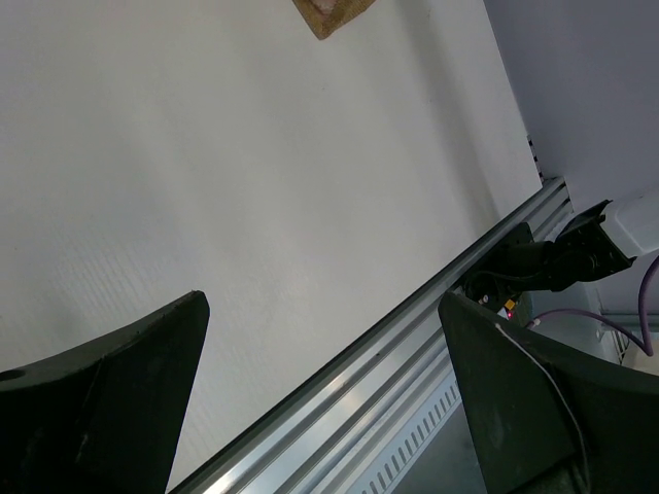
- Determine the distance from the bag @ 330,15 to the surface at 171,361.
- 369mm
- Determine the distance from the surface at 413,310 to the surface at 352,184.
- 148mm
- Determine the distance from the surface at 47,19 to the surface at 475,119.
- 493mm
- Determine the distance from the surface at 269,371 to the surface at 173,96.
- 216mm
- From the viewpoint of this shot, is the bag @ 330,15 under 190mm away? (Y/N)
- N
- I want to know how far the surface at 413,310 is from the camera.
- 425mm
